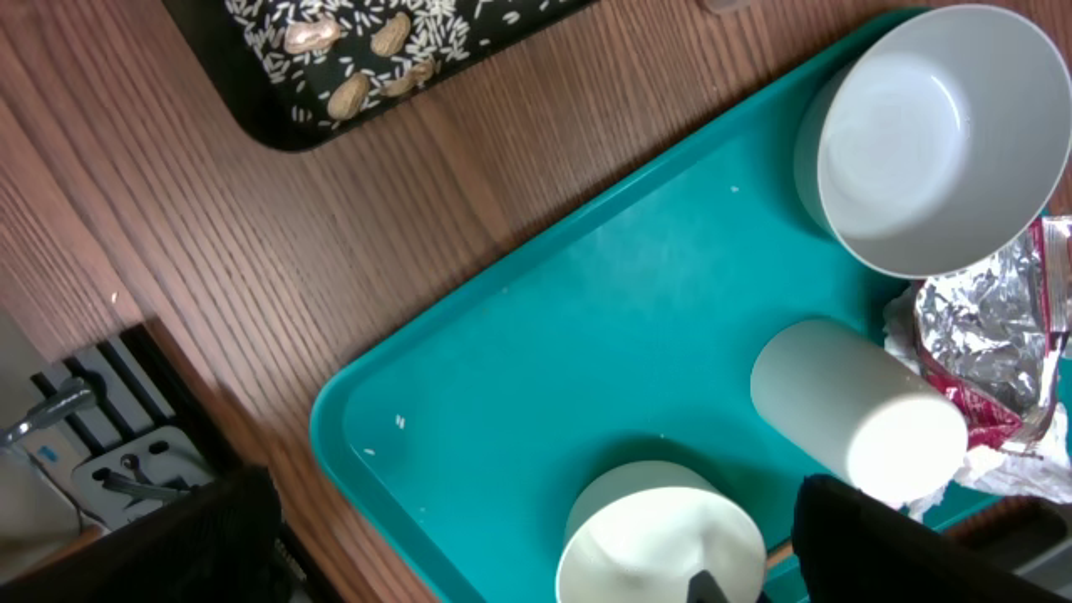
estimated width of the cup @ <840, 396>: 0.060 m.
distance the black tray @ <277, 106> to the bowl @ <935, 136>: 0.340 m.
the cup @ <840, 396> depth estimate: 0.258 m.
